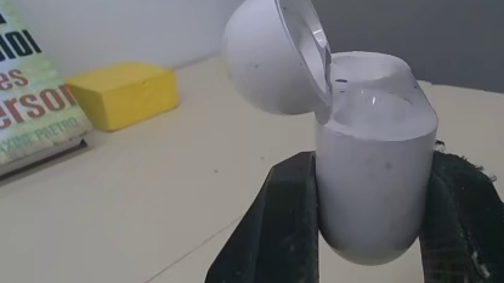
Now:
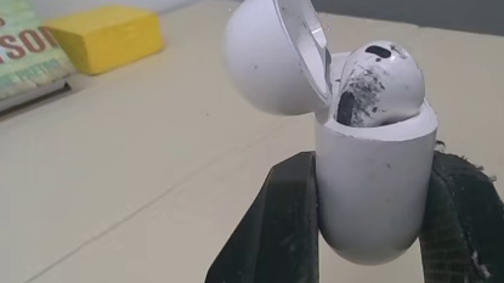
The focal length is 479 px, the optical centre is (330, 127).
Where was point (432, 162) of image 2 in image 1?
on the gripper
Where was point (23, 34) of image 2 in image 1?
[44, 93]
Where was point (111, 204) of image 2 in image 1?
[124, 272]
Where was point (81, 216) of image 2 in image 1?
out of view
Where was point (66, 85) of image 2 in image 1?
[82, 142]
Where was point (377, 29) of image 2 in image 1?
hidden
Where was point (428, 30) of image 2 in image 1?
[441, 88]
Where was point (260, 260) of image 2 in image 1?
on the gripper
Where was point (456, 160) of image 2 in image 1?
on the gripper
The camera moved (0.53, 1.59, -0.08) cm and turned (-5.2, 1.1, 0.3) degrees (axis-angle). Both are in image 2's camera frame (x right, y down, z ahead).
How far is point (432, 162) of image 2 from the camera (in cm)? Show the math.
Same point in image 1: it moves with the camera, so can't triangulate
Depth by eye ≈ 8.2 cm
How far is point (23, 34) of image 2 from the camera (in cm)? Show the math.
Same point in image 1: (44, 93)
Lens distortion: too large to triangulate
Depth by eye ≈ 46.9 cm
